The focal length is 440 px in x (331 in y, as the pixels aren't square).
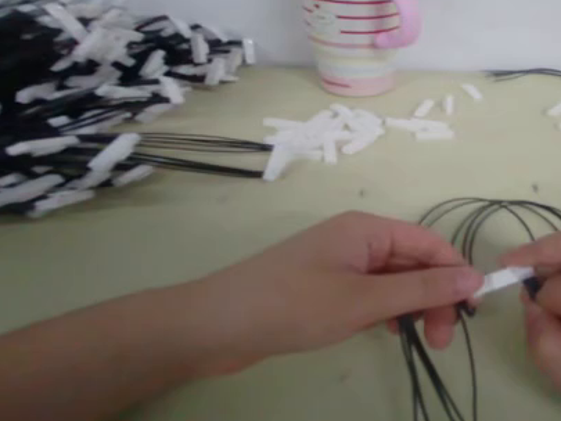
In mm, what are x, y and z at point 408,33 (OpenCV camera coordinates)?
(78, -163, 286)

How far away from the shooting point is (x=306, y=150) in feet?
1.114

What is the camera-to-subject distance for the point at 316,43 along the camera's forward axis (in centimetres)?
35.7

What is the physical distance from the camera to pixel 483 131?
0.335 meters

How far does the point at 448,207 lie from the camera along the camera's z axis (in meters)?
0.283

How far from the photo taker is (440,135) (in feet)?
1.113

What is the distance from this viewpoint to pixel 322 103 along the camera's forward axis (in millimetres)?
391

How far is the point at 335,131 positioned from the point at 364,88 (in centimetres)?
7.7

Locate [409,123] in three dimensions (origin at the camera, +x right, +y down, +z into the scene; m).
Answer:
(0.095, -0.087, 0.352)

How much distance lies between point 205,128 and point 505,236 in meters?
0.246

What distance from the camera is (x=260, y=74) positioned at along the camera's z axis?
0.458m

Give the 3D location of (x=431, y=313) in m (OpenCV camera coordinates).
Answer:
(0.062, 0.060, 0.203)

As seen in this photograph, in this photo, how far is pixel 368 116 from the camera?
1.204ft

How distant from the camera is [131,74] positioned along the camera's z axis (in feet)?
1.350
